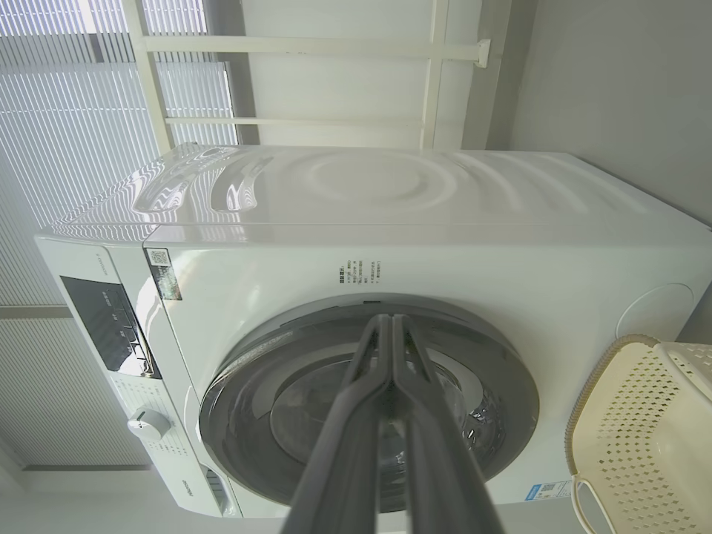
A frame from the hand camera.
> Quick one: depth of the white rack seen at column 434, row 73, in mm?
In this image, the depth of the white rack seen at column 434, row 73 is roughly 1156 millimeters.
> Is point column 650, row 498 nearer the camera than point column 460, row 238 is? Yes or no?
No
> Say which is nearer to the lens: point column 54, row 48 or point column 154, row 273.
For point column 54, row 48 versus point column 154, row 273, closer to the camera is point column 154, row 273.
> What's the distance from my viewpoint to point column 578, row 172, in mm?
Measured from the camera, point column 578, row 172 is 683 millimeters away.
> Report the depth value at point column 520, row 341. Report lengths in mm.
From where the picture was taken, point column 520, row 341 is about 473 millimeters away.
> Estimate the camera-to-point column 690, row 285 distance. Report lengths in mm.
The range from the camera to point column 690, row 285 is 436 millimeters.
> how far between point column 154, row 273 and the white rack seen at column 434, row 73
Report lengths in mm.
The distance from point column 154, row 273 to the white rack seen at column 434, row 73 is 1064 millimeters.
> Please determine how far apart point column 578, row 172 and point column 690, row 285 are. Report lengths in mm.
As the crow flies, point column 578, row 172 to point column 690, row 285 is 321 millimeters.
